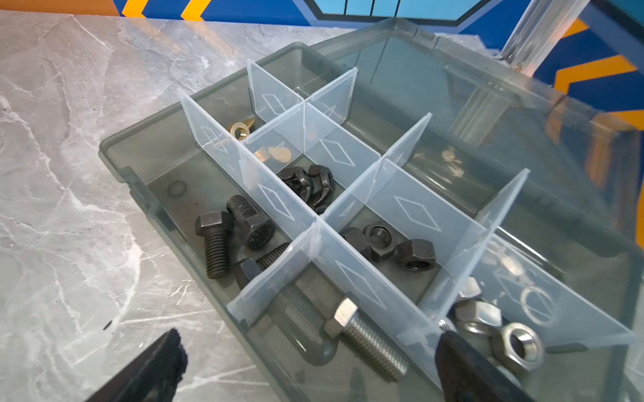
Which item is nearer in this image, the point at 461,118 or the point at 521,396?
the point at 521,396

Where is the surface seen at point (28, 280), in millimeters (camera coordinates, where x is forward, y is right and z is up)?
(168, -200, -51)

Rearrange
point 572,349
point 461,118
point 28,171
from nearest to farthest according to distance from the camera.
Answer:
point 572,349
point 28,171
point 461,118

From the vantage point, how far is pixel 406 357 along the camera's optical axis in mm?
163

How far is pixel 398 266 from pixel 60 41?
0.47 meters

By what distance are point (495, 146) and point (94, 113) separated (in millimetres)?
407

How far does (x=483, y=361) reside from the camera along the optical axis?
78 millimetres

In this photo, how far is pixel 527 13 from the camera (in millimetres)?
372

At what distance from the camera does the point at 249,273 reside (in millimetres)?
153

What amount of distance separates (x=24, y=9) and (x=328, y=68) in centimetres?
45.6

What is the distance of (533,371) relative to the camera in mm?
168

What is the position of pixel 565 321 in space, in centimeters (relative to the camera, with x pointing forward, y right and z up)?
(15.0, 13.2, -6.2)

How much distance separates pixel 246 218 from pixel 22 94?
11.76 inches

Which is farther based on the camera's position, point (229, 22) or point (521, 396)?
point (229, 22)

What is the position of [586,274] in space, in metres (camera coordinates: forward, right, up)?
(0.191, 0.182, -0.047)

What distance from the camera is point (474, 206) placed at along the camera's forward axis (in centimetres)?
22.3

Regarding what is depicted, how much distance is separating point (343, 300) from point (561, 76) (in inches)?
16.69

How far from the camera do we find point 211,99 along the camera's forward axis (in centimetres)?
21.5

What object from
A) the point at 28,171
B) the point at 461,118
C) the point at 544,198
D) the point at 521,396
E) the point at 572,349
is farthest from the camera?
the point at 461,118

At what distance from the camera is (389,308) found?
141 millimetres

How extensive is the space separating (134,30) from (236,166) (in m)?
0.31

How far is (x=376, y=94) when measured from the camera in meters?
0.23

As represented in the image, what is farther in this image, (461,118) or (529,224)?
(461,118)
